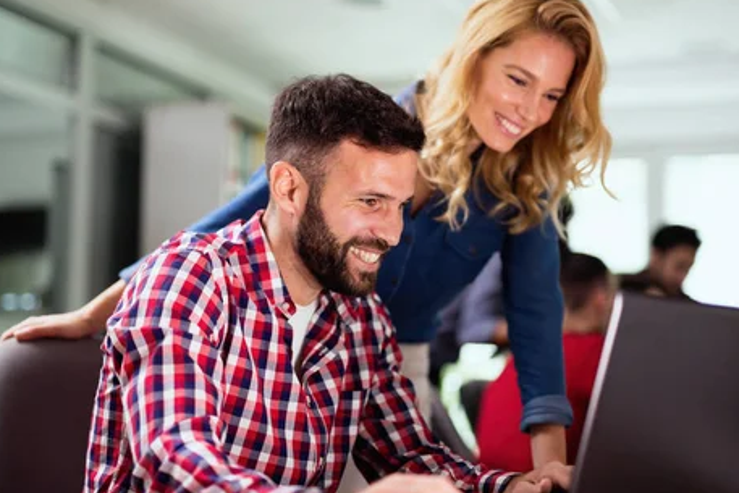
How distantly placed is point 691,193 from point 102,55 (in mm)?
3942

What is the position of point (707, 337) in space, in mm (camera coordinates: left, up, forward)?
(-305, -82, 984)

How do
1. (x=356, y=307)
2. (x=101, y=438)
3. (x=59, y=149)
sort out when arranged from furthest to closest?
(x=59, y=149)
(x=356, y=307)
(x=101, y=438)

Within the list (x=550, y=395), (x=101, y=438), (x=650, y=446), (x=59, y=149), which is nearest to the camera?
(x=650, y=446)

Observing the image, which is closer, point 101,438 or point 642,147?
point 101,438

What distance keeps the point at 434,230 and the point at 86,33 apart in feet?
13.7

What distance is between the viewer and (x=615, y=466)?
931 millimetres

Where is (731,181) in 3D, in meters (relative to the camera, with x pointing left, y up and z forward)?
(-2.41, 0.43, 7.27)

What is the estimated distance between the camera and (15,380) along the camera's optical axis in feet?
4.45

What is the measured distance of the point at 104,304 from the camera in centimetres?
152

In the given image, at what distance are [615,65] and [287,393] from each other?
597cm

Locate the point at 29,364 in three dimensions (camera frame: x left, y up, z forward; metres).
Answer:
(0.43, -0.15, 1.37)

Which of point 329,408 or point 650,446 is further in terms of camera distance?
point 329,408

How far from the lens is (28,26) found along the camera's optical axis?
5.47 metres

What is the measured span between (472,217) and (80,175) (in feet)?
13.7

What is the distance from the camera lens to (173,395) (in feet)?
3.48

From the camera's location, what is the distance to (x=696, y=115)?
7332 millimetres

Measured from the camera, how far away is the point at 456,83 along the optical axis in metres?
1.88

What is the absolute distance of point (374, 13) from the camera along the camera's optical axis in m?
5.82

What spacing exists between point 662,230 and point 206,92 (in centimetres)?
313

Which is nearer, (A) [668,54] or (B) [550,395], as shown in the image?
(B) [550,395]

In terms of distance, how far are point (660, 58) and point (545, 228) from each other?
5086mm

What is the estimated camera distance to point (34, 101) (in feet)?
18.0
